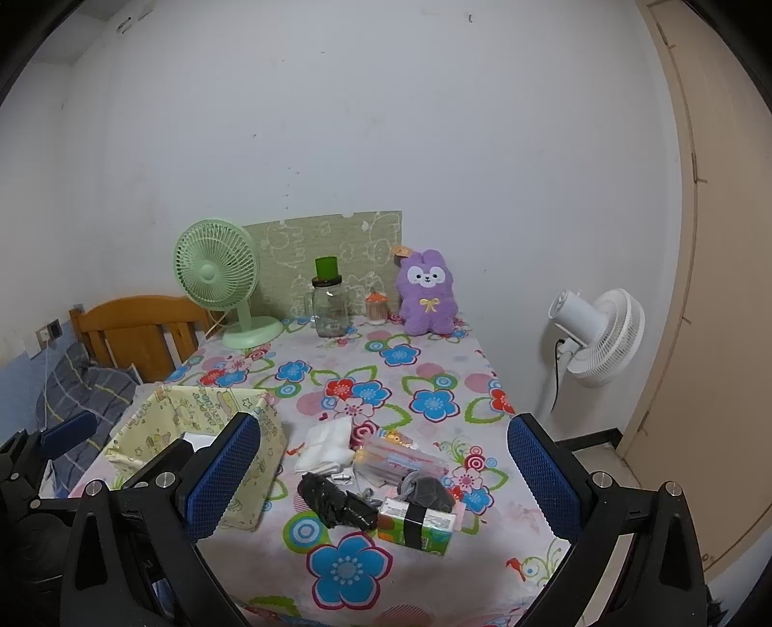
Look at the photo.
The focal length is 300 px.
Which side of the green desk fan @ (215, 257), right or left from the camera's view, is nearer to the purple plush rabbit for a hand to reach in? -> right
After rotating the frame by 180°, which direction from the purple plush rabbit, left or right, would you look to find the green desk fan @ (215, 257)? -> right
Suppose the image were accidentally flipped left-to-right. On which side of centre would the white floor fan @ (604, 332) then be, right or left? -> left
